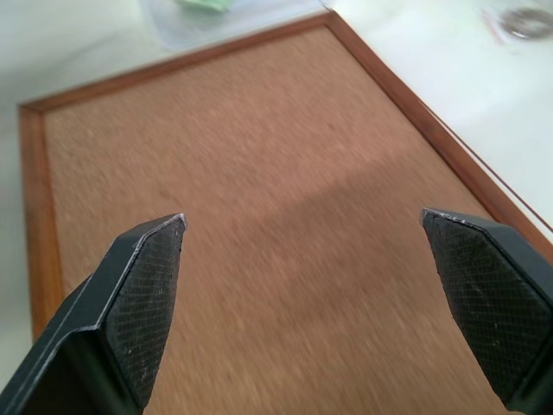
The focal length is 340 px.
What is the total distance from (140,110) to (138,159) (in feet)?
0.180

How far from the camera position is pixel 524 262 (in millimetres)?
65

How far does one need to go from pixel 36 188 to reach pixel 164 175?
0.089 m

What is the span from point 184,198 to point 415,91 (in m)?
0.213

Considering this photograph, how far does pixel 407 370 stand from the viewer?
0.559 feet

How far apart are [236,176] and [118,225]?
8.5 cm

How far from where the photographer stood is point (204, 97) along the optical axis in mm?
290

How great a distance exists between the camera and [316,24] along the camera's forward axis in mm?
329

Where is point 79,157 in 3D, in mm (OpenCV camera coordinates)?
(-148, -37, 260)

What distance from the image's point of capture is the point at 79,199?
239 mm

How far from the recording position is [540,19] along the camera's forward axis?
33.4 centimetres

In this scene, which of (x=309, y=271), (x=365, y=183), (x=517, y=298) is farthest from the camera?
(x=365, y=183)

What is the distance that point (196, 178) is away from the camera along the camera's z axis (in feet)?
0.797

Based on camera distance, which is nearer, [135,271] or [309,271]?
[135,271]

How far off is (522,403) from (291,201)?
0.174 m

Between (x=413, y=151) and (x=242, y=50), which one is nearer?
(x=413, y=151)

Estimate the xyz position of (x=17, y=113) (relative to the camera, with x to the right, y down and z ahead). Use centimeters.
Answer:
(-21.2, -7.7, 28.0)

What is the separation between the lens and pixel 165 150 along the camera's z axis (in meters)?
0.259

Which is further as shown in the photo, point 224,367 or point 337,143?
point 337,143

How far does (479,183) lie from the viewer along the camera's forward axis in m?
0.230

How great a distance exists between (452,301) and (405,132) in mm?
198

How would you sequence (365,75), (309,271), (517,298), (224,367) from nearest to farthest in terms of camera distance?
(517,298)
(224,367)
(309,271)
(365,75)

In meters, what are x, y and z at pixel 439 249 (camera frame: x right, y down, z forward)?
(0.047, 0.012, 0.094)
